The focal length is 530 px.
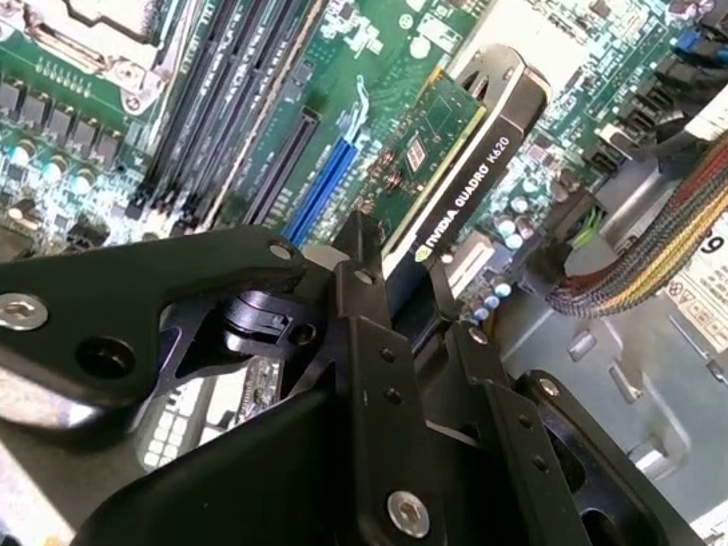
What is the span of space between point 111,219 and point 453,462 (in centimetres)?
22.5

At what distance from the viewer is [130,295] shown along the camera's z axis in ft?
0.25

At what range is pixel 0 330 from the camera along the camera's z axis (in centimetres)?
6.1

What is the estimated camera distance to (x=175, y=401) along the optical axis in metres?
0.24

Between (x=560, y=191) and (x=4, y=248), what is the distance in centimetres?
26.1

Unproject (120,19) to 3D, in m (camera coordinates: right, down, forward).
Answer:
(-0.095, -0.100, 0.207)

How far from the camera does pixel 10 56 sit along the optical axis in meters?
0.21

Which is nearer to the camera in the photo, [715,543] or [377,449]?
[377,449]

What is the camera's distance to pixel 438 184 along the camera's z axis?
12.6cm

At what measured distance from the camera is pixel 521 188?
0.25m

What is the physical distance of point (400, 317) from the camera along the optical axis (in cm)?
14.1

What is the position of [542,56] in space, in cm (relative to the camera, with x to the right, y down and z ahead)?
(7.4, -8.9, 21.7)

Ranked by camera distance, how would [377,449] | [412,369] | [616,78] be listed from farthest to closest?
[616,78] → [412,369] → [377,449]

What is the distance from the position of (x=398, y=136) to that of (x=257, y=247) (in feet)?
0.22

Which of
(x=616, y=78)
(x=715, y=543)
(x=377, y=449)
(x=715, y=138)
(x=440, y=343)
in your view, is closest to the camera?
(x=377, y=449)

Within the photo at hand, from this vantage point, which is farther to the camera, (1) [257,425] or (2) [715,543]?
(2) [715,543]

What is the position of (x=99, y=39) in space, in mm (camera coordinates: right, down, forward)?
(-105, -93, 209)

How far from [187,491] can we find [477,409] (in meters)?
0.06

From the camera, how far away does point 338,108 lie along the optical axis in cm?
23.1

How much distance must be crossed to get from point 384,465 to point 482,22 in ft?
0.65

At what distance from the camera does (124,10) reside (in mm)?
205

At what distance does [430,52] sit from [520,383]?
15.5 centimetres

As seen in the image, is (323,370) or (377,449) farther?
(323,370)
